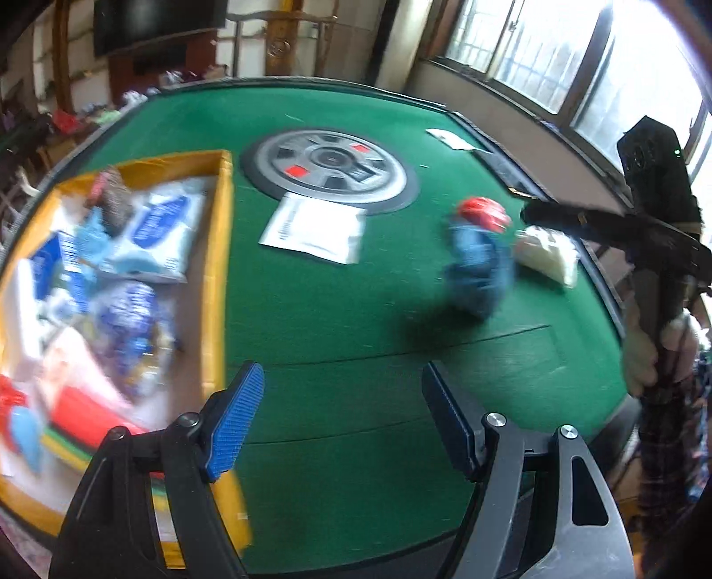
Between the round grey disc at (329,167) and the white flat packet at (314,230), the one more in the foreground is the white flat packet.
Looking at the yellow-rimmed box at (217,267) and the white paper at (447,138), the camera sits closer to the yellow-rimmed box.
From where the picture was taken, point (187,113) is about 35.3 cm away.
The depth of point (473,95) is 118.2 cm.
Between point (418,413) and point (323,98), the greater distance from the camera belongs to point (323,98).
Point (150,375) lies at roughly 12.2 cm from the camera.
